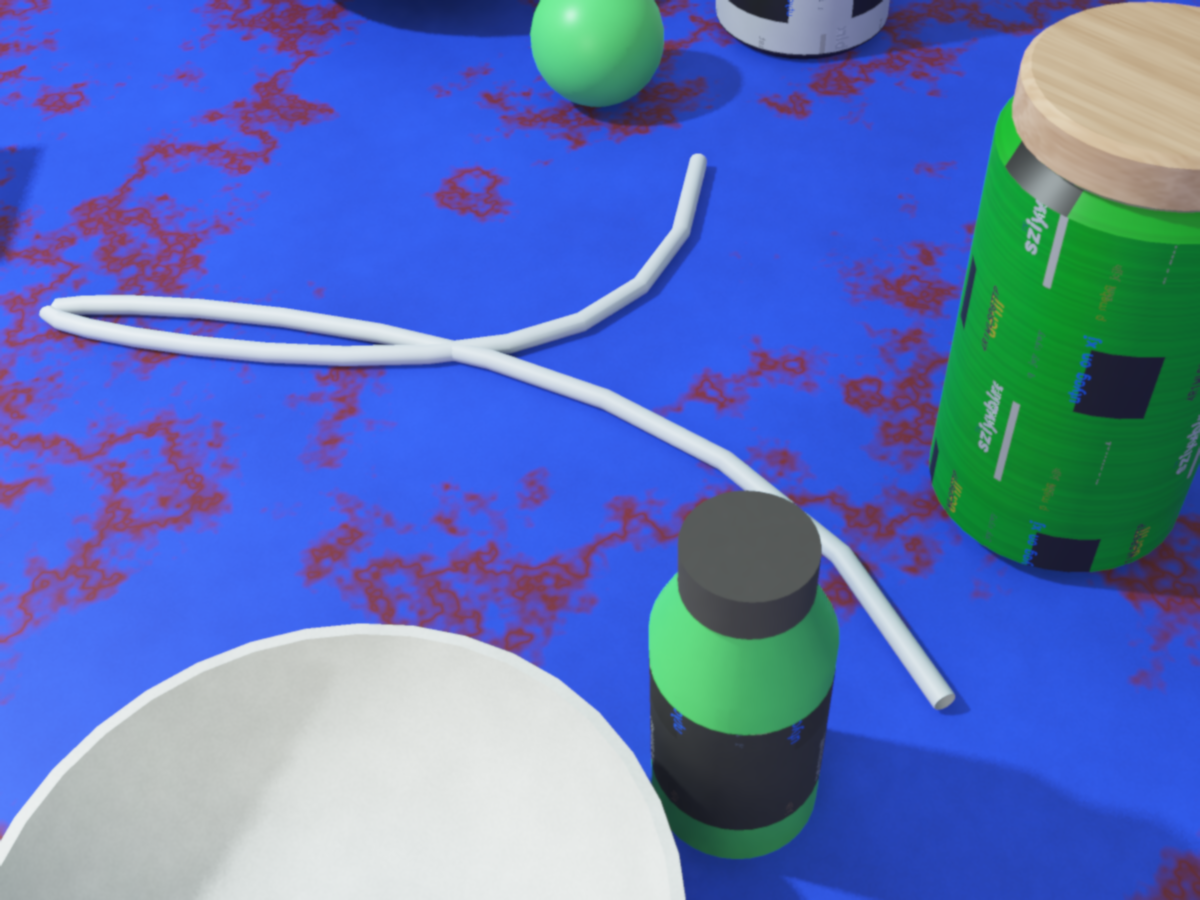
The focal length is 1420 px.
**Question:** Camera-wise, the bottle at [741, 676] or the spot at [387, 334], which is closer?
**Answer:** The bottle at [741, 676].

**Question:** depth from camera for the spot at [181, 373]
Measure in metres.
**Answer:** 0.480 m.

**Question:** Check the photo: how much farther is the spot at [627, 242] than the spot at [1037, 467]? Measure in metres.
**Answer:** 0.142 m.

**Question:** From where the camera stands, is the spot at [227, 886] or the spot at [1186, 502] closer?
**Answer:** The spot at [227, 886].

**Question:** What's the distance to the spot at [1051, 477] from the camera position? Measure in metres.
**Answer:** 0.377 m.

